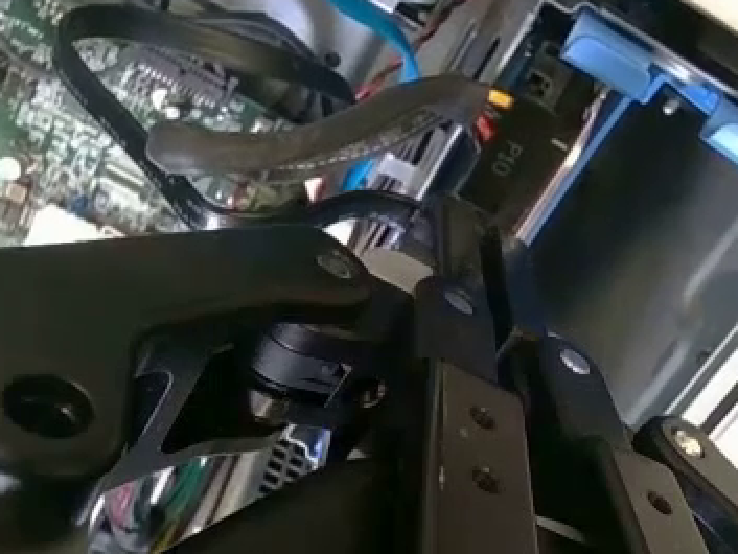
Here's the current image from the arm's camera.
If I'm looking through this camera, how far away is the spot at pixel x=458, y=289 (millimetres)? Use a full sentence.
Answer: The depth of the spot at pixel x=458, y=289 is 126 mm.
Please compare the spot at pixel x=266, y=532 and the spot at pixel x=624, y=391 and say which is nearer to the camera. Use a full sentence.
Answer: Between the spot at pixel x=266, y=532 and the spot at pixel x=624, y=391, the one more in the foreground is the spot at pixel x=266, y=532.
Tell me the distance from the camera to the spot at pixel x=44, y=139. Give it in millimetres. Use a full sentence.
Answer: The spot at pixel x=44, y=139 has a depth from the camera of 314 mm.
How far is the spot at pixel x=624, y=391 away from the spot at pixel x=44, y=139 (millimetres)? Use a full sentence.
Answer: From the spot at pixel x=624, y=391 to the spot at pixel x=44, y=139 it is 229 mm.
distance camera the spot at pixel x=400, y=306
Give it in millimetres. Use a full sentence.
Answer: Seen from the camera, the spot at pixel x=400, y=306 lies at a depth of 119 mm.
